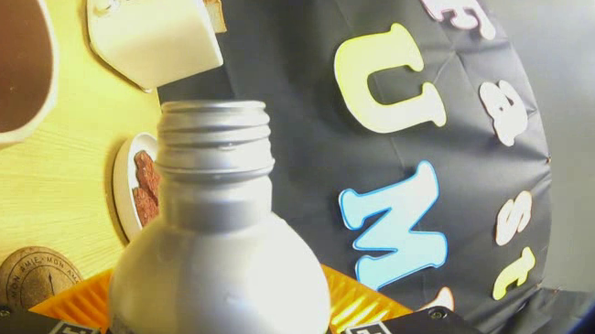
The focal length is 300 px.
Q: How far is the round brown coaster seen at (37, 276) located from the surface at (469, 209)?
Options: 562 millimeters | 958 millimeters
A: 958 millimeters
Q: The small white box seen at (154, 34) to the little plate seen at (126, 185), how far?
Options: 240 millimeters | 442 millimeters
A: 240 millimeters
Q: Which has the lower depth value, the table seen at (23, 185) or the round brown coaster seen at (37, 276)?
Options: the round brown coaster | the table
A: the round brown coaster
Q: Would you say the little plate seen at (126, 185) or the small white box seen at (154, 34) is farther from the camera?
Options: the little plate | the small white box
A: the small white box
